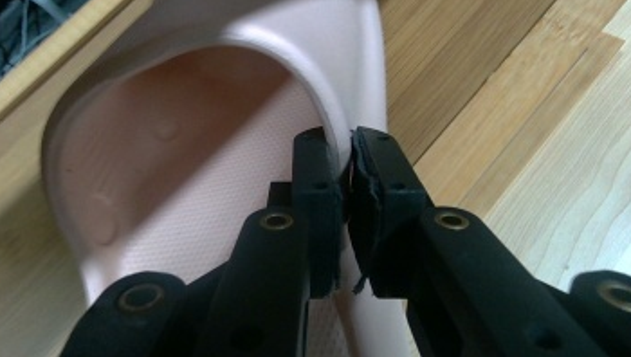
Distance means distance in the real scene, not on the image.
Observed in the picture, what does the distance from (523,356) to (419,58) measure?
0.139 meters

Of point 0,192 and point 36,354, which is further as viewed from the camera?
point 0,192

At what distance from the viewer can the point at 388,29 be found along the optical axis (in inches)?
6.91

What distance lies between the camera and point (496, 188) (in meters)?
0.317

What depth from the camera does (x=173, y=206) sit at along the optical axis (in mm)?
131

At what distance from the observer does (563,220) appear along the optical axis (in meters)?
0.301

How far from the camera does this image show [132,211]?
0.419 feet

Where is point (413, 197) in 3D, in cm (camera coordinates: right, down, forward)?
(2.0, 0.4, 8.0)

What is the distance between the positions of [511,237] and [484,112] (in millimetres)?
194

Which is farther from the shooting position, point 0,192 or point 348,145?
point 0,192

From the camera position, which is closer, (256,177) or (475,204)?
(256,177)

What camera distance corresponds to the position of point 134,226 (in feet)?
0.418

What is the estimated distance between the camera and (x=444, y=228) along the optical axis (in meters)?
0.074

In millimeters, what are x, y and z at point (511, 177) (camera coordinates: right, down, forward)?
(160, -1, 318)

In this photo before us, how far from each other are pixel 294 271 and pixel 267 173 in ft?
0.247

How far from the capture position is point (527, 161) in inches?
12.60

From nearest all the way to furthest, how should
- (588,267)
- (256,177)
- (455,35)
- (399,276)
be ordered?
1. (399,276)
2. (256,177)
3. (455,35)
4. (588,267)

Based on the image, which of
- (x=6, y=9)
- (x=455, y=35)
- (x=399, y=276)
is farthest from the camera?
(x=6, y=9)

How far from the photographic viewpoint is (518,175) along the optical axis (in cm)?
32.0

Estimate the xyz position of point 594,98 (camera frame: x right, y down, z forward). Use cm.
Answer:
(23.8, -6.9, 33.0)

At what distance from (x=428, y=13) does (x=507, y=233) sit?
204 mm

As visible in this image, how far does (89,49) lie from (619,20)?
0.430 meters

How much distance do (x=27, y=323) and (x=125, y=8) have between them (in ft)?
0.554
